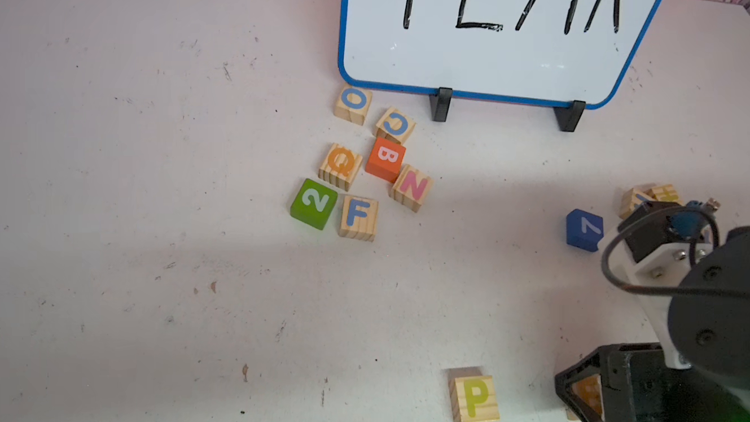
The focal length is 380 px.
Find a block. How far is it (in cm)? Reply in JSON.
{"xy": [316, 198], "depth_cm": 31.1}
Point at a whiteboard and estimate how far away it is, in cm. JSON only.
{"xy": [436, 24], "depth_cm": 34.4}
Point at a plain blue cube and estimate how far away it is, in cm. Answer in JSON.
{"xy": [583, 223], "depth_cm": 35.7}
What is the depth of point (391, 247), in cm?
32.4
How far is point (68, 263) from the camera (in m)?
0.27
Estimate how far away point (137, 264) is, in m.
0.28
